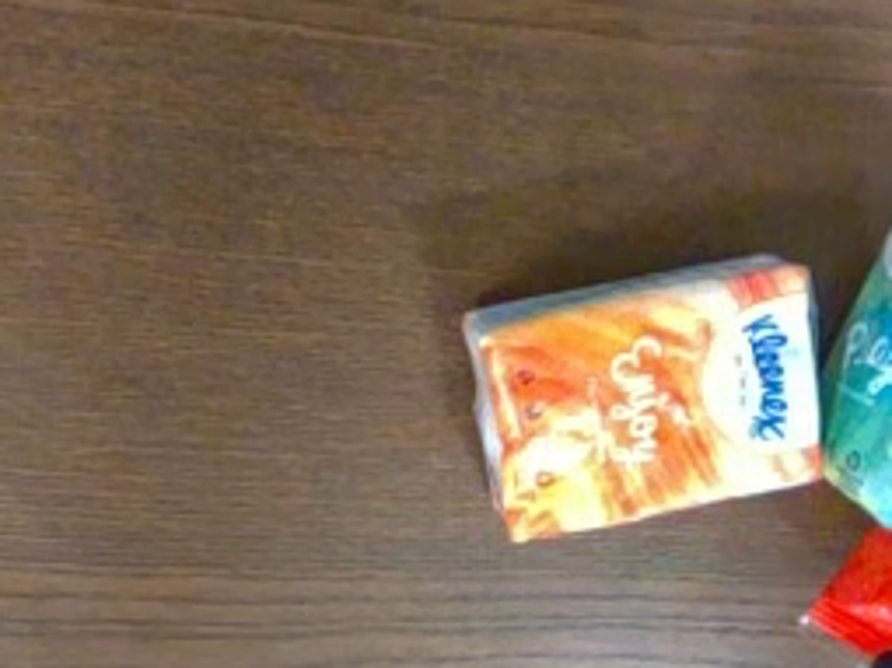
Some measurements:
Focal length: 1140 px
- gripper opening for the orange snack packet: 54 millimetres.
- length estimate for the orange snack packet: 77 millimetres.
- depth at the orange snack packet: 256 millimetres.
